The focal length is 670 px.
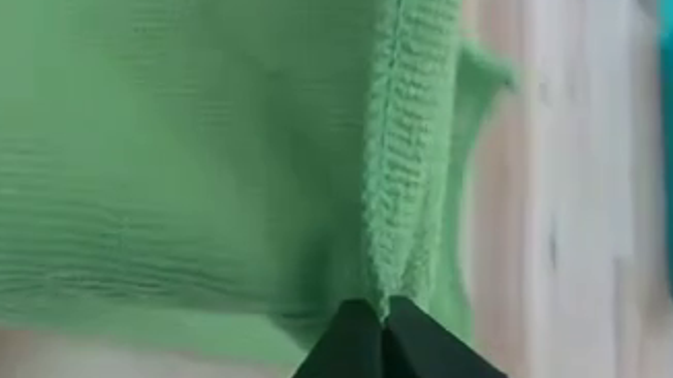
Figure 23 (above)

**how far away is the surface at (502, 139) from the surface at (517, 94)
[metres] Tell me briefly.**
Estimated: 0.026 m.

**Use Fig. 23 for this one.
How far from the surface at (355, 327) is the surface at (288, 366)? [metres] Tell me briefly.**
approx 0.138 m

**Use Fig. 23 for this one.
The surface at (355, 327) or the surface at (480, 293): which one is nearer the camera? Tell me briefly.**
The surface at (355, 327), by the look of it.

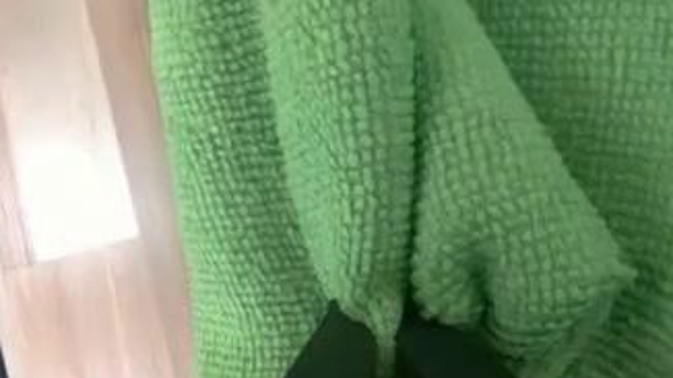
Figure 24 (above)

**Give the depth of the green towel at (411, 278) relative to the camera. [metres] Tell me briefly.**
Looks like 0.102 m.

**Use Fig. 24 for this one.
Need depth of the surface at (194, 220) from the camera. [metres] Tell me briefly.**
That's 0.116 m.

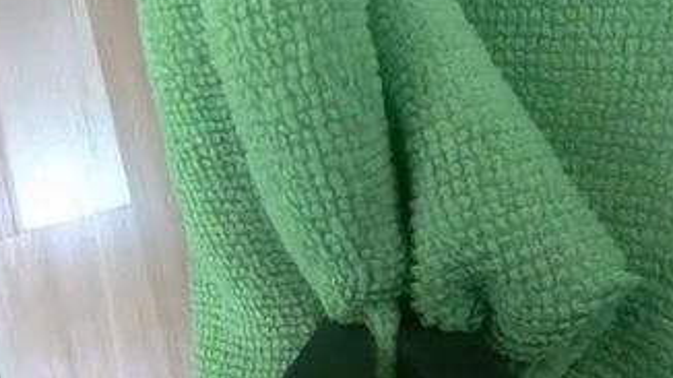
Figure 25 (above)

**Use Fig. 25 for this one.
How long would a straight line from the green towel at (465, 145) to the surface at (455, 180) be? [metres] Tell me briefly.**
Approximately 0.005 m.

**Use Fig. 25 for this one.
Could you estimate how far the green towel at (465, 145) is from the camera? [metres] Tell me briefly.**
Its depth is about 0.097 m.

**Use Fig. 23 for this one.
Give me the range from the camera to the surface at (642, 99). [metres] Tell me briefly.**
I'd estimate 0.390 m.

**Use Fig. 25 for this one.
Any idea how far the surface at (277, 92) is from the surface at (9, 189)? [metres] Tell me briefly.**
0.084 m or so.

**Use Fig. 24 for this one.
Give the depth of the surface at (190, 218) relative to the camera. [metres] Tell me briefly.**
About 0.116 m from the camera.

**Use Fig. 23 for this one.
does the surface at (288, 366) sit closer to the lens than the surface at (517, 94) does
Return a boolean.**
True

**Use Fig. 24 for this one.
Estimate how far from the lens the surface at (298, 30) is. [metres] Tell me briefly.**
Approximately 0.099 m.

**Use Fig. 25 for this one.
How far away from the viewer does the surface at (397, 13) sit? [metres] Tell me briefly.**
Maybe 0.102 m.

